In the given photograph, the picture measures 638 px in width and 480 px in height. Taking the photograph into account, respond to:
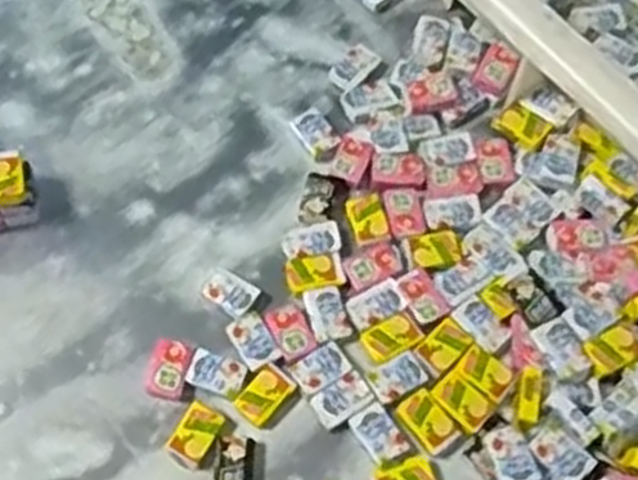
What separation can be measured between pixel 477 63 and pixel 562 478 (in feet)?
0.714

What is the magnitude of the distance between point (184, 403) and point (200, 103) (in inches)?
6.57

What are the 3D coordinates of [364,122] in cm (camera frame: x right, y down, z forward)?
(2.4, -6.1, 51.0)

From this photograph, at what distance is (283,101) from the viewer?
52.0cm

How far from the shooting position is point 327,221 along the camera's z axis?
1.575ft

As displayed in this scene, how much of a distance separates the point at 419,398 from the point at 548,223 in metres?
0.114

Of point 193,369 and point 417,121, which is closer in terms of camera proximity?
point 193,369

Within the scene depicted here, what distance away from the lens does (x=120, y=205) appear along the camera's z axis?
0.486 metres

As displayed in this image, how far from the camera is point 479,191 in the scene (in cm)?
49.4

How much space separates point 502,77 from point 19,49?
261 millimetres

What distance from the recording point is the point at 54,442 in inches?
16.90

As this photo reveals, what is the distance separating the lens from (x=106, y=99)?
51.5 cm

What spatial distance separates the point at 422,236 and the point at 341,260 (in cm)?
4.2

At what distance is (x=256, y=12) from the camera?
54.4cm

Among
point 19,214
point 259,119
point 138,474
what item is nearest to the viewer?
point 138,474

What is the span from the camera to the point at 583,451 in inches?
16.82

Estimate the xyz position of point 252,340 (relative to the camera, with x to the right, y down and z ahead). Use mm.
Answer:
(-31, 46, 450)

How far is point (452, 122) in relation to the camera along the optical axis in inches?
20.20

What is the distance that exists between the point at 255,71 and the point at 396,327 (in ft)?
0.544

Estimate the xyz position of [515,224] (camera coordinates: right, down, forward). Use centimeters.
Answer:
(9.6, -0.8, 48.7)

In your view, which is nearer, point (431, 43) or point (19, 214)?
point (19, 214)

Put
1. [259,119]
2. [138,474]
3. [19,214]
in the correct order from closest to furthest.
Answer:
[138,474] < [19,214] < [259,119]
